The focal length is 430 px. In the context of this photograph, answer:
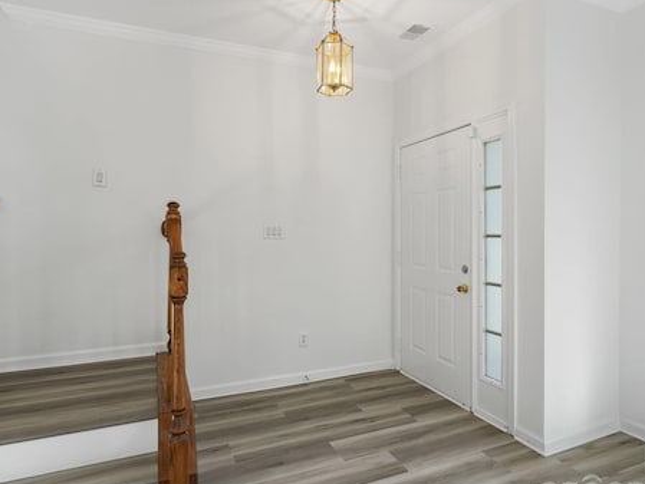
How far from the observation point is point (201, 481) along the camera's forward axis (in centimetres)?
229

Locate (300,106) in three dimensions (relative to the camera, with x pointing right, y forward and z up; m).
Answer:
(-0.18, 3.56, 1.14)

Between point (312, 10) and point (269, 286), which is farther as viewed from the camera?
point (269, 286)

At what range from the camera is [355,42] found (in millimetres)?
3265

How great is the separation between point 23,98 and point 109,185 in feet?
2.47

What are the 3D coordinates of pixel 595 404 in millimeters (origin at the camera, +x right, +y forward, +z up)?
(1715, 2690, -1015)

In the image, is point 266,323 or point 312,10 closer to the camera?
point 312,10

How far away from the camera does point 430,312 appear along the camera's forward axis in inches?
138

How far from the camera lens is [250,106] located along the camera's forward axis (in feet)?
11.2

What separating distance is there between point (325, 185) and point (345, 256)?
64 cm

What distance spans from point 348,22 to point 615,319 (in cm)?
268

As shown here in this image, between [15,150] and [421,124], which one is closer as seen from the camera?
[15,150]

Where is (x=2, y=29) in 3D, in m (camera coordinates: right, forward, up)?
(-2.07, 2.78, 1.38)

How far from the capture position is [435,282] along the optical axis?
11.2 feet

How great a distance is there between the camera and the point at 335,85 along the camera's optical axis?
7.74 feet

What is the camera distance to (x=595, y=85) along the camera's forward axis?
102 inches

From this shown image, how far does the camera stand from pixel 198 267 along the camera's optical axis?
3.28 m

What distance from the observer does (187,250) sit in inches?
128

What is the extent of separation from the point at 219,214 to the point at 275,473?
6.01 feet

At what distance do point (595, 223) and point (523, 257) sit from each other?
52 cm

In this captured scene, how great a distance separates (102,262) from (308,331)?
5.43 feet
